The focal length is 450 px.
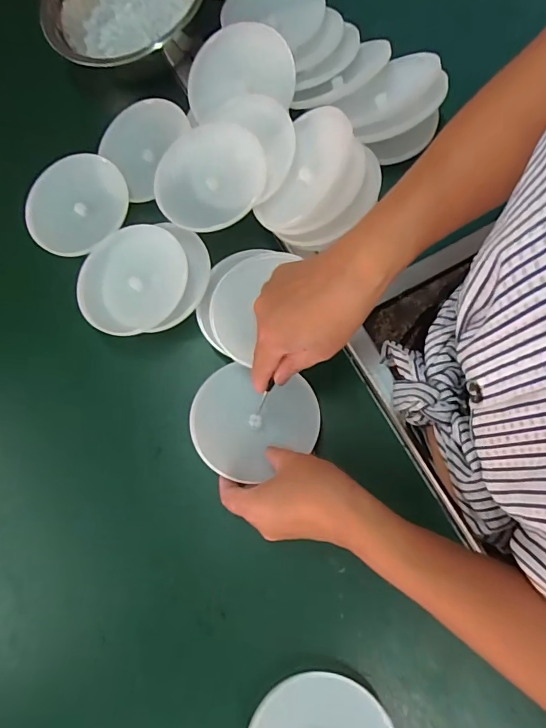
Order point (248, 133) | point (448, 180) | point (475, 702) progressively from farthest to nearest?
point (248, 133)
point (475, 702)
point (448, 180)

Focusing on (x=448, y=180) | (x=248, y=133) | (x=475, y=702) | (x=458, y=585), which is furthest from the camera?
(x=248, y=133)

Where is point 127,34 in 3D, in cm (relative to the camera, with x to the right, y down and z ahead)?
(-17.0, -38.5, 52.3)

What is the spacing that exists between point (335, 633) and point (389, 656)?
45mm

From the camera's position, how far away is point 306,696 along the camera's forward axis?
348 mm

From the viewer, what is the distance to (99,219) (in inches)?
18.85

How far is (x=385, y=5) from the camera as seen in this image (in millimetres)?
546

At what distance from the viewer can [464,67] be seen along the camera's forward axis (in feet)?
1.82

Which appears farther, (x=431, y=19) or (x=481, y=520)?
(x=431, y=19)

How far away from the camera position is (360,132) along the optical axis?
42.5 centimetres

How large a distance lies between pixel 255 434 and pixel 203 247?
0.611ft

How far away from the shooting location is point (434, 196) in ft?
0.94

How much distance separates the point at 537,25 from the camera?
533mm

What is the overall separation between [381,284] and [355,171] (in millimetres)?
149

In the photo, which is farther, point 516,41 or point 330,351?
point 516,41

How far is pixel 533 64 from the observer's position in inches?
10.93

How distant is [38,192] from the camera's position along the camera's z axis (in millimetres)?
464

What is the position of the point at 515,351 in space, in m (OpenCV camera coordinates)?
(0.120, -0.006, 0.223)

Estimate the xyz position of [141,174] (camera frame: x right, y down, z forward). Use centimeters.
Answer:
(-14.3, -20.6, 48.5)

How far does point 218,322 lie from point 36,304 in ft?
4.51

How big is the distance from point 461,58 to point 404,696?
68.1cm

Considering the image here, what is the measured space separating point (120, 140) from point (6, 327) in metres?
1.18

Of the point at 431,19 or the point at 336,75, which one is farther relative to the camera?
the point at 431,19
